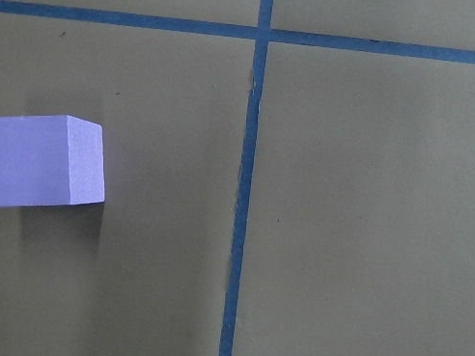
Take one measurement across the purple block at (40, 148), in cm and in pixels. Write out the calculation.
Actual size ≈ 5.9 cm
Endpoints: (40, 116), (42, 206)
Size in pixels = √((42 - 40)² + (206 - 116)²) = 90 px
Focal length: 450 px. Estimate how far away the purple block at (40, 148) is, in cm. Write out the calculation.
Depth = focal length · actual size / size in pixels = 450 · 5.9 / 90 = 29.5 cm
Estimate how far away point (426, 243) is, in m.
0.353
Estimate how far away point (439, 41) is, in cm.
35.3
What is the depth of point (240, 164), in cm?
35.3
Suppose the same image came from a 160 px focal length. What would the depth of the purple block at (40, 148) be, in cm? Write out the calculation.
Depth = focal length · actual size / size in pixels = 160 · 5.9 / 90 = 10.5 cm
